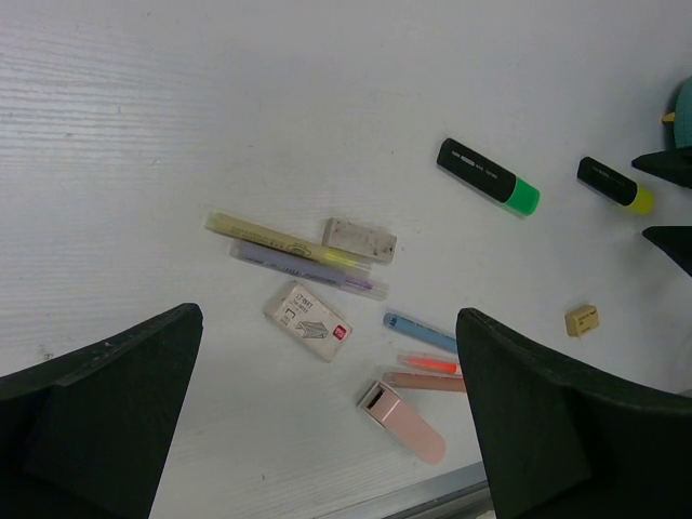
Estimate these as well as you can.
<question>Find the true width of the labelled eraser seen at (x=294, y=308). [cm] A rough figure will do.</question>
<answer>3 centimeters</answer>
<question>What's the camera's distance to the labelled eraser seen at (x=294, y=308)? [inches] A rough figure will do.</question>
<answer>11 inches</answer>
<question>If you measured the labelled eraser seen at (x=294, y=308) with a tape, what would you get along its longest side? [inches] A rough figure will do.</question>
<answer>2 inches</answer>
